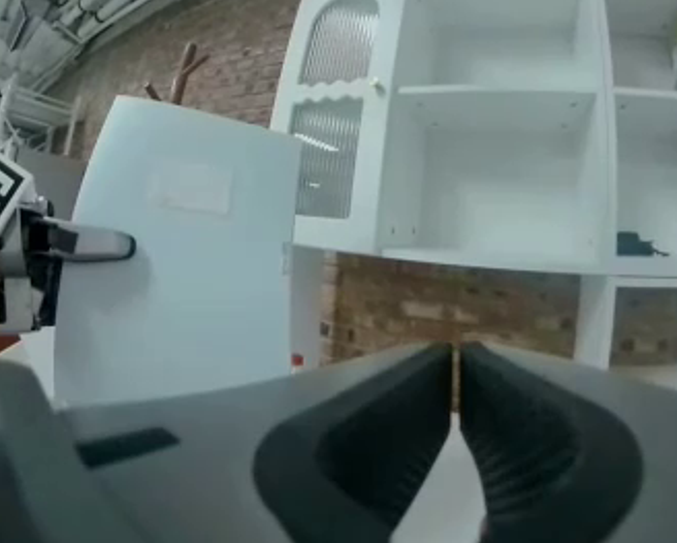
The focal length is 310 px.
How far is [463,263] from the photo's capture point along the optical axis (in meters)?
0.50

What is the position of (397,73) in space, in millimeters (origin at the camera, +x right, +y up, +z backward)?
(95, 386, -527)

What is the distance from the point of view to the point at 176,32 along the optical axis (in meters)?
1.56

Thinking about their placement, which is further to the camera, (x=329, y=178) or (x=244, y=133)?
(x=329, y=178)

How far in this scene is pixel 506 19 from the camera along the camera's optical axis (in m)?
0.54

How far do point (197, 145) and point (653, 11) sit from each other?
0.95 m

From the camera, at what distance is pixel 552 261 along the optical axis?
43.1cm

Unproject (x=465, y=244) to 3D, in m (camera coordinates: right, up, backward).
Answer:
(0.305, 0.058, -0.720)

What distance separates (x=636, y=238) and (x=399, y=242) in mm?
496

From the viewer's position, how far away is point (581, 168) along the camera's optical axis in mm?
489

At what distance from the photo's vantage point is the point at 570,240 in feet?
1.91

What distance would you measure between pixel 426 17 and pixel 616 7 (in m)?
0.48

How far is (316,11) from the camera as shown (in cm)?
61.2

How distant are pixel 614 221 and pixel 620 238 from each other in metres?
0.12

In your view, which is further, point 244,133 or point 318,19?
point 318,19

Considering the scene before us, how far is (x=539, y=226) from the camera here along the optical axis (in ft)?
2.03

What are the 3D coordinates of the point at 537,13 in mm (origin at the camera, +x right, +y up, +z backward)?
(450, 627, -479)

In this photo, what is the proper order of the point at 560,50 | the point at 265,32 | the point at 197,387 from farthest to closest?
the point at 265,32
the point at 560,50
the point at 197,387

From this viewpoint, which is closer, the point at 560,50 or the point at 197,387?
the point at 197,387

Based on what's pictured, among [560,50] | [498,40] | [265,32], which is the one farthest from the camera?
[265,32]

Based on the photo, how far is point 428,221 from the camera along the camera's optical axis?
76.4cm

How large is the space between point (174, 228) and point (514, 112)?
24.28 inches

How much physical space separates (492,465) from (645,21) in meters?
0.94
